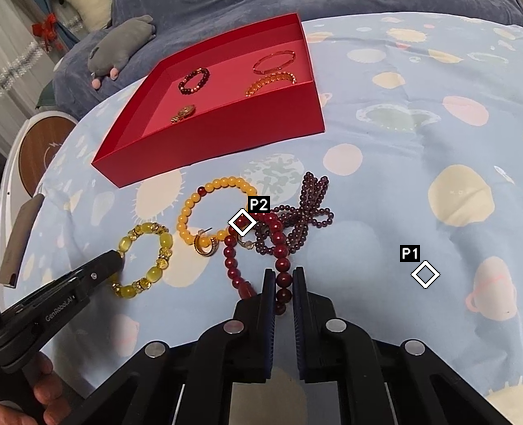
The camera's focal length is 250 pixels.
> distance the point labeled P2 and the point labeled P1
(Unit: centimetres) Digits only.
11.8
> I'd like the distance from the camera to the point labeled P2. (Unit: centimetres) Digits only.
16.9
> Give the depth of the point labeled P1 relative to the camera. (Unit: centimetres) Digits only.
11.3
